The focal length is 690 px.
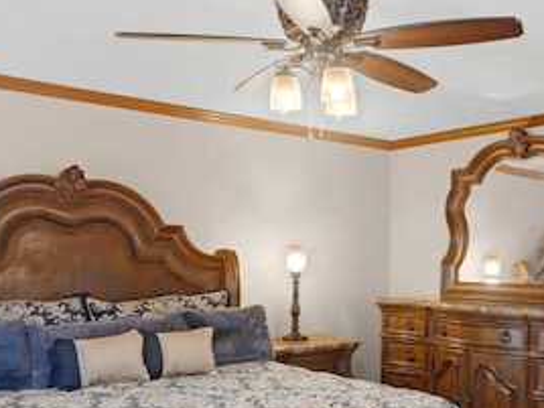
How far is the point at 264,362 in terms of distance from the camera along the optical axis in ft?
13.1

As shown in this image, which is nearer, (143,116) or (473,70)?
(473,70)

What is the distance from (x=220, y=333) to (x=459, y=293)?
1.98 meters

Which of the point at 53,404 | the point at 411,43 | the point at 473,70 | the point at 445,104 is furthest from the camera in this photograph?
the point at 445,104

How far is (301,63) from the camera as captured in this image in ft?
8.88

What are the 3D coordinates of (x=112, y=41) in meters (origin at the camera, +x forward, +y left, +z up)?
(3.50, 0.73, 0.76)

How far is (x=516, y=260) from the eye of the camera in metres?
4.64

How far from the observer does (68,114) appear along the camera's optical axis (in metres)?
4.43

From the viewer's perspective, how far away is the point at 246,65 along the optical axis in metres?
3.81

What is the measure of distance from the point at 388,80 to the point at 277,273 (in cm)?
260

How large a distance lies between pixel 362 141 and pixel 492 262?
152 cm

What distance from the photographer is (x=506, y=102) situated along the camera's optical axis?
430 centimetres

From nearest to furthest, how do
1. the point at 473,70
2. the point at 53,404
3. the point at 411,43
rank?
the point at 411,43
the point at 53,404
the point at 473,70

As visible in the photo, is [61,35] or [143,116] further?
[143,116]

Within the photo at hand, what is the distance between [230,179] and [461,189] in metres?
1.71

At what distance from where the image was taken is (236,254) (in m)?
4.86

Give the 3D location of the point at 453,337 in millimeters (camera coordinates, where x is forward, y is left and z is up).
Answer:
(4567, -1257, -927)

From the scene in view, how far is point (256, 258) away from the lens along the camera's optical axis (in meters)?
5.06

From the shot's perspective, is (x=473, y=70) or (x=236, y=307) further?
(x=236, y=307)

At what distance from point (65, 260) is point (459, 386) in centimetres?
263

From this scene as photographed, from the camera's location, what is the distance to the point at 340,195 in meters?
5.54

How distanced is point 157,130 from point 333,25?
254cm

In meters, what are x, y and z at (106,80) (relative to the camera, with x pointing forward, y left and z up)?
(4.21, 0.92, 0.69)
